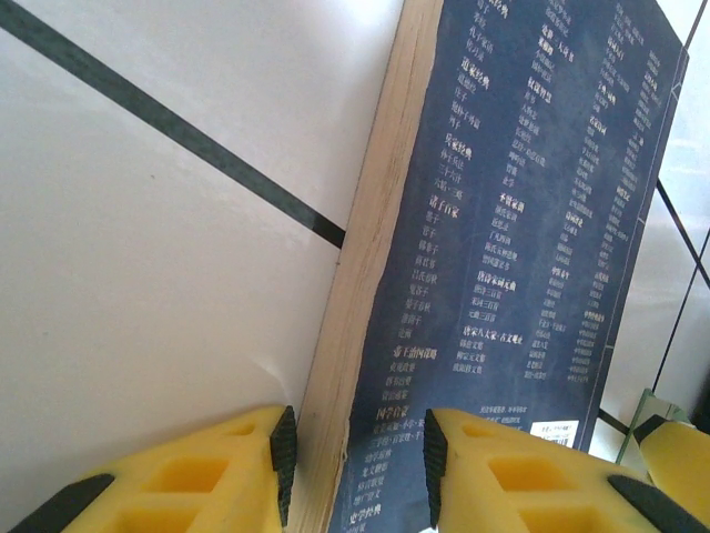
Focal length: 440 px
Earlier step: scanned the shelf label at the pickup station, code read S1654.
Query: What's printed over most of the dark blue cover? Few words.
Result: Columns of pale Chinese characters
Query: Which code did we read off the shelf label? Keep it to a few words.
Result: Shelf label code S1654
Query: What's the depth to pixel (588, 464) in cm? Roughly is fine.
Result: 7
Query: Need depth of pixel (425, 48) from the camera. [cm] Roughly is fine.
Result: 9
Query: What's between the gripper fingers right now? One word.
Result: Book
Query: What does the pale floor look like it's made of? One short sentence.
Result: It looks like glossy ceramic tile with dark grout lines.
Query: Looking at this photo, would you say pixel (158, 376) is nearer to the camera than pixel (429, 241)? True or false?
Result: True
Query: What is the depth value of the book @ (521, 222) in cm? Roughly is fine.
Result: 12
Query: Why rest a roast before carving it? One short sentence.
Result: Resting helps the meat hold on to its juices when it's cut.
